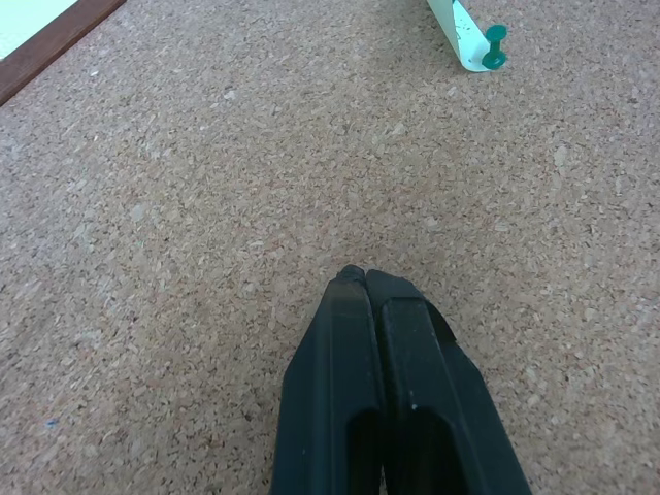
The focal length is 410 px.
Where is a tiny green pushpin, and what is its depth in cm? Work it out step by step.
Position in the image: (493, 59)
Edges: (493, 69), (495, 25)
Size in pixels = sqrt((495 - 493)^2 + (69 - 25)^2) = 44 px
True size: about 1.4 cm
Depth = focal length * true size / size in pixels = 410 * 1.4 / 44 = 13.0 cm
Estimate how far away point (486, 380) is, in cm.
9.3
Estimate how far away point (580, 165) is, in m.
0.119
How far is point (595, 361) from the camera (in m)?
0.094
